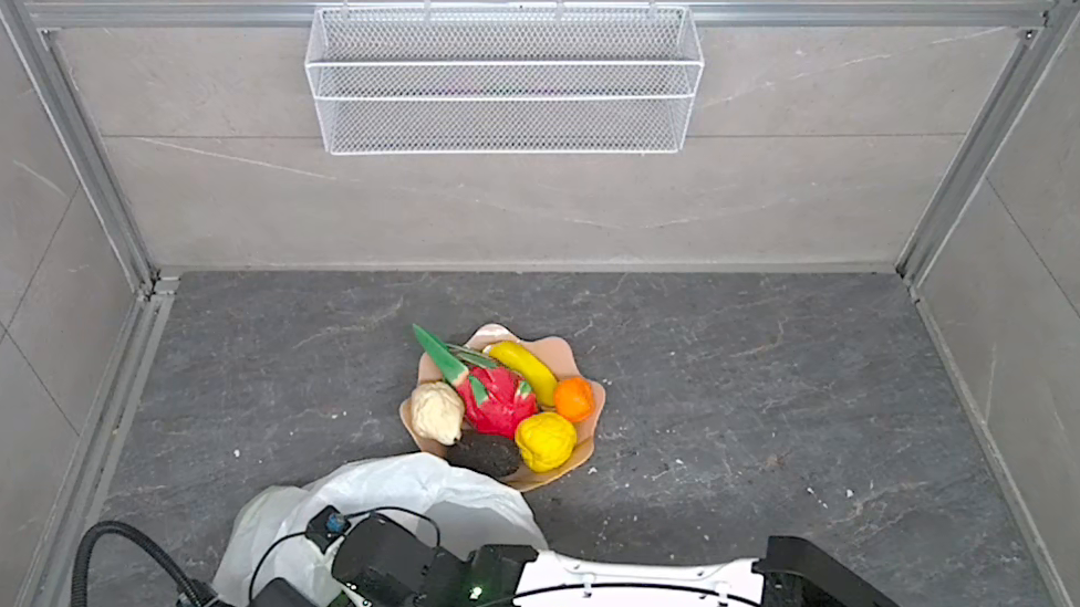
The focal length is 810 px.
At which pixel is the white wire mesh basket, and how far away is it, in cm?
(606, 89), 89.7 cm
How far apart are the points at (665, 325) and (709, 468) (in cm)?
23.9
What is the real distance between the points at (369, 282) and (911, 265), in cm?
83.3
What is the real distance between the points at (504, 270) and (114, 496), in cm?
61.7
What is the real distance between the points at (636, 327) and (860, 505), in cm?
37.4
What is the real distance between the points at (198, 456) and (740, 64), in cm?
84.1
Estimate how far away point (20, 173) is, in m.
0.97
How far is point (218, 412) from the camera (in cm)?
107.3
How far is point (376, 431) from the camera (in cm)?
105.0
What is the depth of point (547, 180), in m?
1.14
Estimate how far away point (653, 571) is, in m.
0.55
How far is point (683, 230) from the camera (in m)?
1.21
